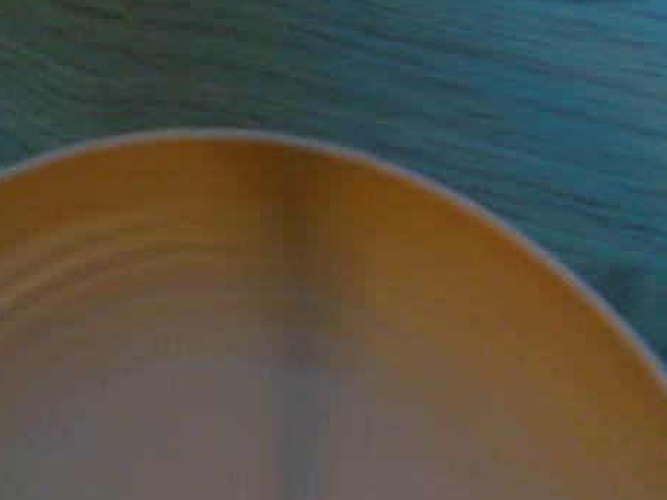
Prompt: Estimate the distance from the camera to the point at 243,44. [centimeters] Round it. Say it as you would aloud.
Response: Nineteen centimetres.

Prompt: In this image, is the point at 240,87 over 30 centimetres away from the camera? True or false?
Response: False.

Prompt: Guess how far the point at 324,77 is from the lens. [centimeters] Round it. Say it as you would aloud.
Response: Eighteen centimetres.

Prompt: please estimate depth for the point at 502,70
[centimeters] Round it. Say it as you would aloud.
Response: Eighteen centimetres.

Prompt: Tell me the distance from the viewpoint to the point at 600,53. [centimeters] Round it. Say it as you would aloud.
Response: Seventeen centimetres.

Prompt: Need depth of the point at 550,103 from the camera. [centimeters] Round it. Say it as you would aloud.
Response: Seventeen centimetres.

